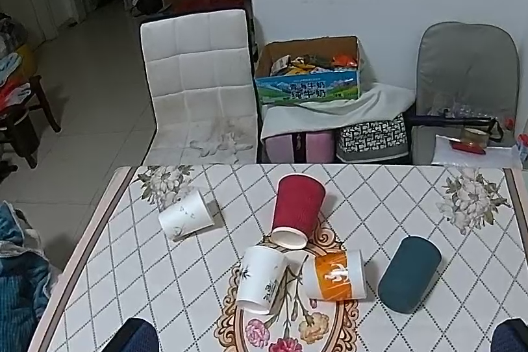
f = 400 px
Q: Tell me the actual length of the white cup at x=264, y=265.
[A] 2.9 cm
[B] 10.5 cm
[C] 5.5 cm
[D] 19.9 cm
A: B
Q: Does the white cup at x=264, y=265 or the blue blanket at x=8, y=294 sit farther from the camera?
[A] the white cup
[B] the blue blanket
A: B
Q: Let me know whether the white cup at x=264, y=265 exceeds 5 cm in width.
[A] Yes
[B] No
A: A
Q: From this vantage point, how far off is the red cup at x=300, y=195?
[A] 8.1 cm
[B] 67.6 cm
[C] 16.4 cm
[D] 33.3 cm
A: B
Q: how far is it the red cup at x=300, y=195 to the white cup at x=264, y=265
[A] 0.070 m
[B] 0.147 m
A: B
